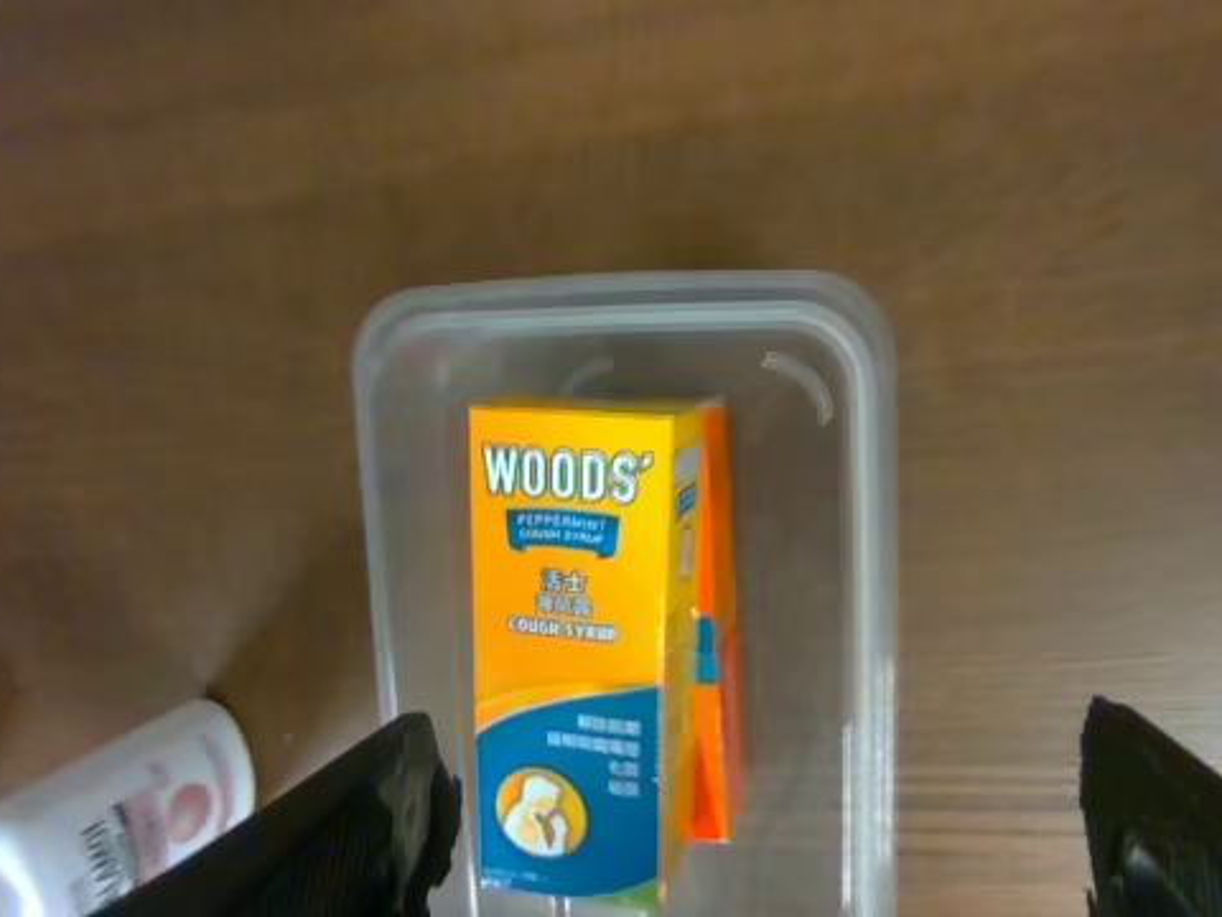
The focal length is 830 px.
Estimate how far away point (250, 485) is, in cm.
33.0
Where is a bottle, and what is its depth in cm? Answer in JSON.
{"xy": [92, 829], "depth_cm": 27.3}
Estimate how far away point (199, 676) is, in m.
0.34
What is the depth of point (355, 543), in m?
0.33
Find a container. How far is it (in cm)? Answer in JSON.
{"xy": [540, 329], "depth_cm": 20.3}
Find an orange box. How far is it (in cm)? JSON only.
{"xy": [721, 750], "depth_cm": 26.1}
